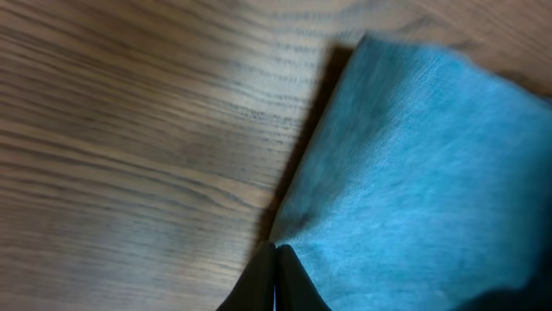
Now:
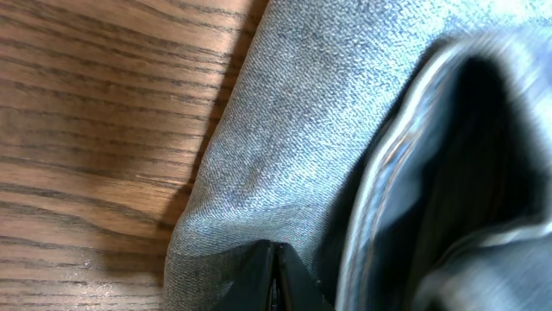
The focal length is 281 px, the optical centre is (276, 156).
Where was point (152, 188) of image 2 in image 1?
[244, 185]
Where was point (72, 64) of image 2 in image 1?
[218, 122]
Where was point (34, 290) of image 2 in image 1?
[183, 230]
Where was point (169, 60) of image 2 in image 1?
[262, 121]
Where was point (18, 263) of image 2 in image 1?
[179, 215]
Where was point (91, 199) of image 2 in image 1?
[215, 187]
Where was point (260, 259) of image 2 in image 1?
on the gripper
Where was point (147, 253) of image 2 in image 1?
[237, 219]
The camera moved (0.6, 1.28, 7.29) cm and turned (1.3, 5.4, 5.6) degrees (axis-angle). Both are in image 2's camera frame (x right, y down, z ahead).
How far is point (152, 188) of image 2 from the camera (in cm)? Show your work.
Match in image 1: (244, 185)
Lens distortion: small
With the camera's turn undone = (244, 185) rotated by (-1.3, -5.4, -5.6) degrees = (220, 196)
Parallax in x = 220 - 152 = 68 px
Pixels from centre = 220 - 276 = -56 px
Depth = (focal length * move right - pixels from centre * move ahead) / parallax = (281 * 0.6 - (-56) * 7.29) / 68 = (168.6 - (-408.24)) / 68 = 576.84 / 68 = 8.5 cm
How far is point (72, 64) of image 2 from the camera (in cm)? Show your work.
Match in image 1: (218, 122)
Lens distortion: small
With the camera's turn undone = (218, 122) rotated by (-1.3, -5.4, -5.6) degrees = (187, 135)
Parallax in x = 187 - 72 = 115 px
Pixels from centre = 187 - 276 = -89 px
Depth = (focal length * move right - pixels from centre * move ahead) / parallax = (281 * 0.6 - (-89) * 7.29) / 115 = (168.6 - (-648.81)) / 115 = 817.41 / 115 = 7.1 cm
